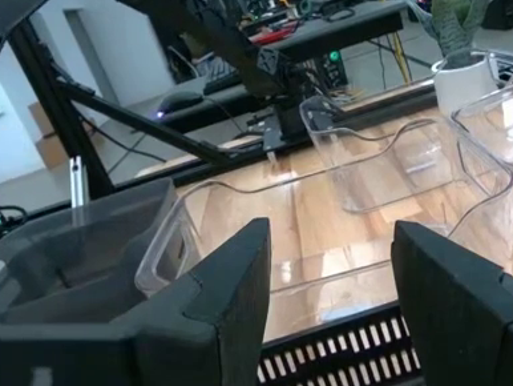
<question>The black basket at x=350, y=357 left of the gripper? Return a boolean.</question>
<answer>False</answer>
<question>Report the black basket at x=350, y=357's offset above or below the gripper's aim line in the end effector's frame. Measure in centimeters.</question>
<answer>Down: 15.1 centimeters</answer>
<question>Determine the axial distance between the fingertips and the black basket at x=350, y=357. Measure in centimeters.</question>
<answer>10.8 centimeters</answer>
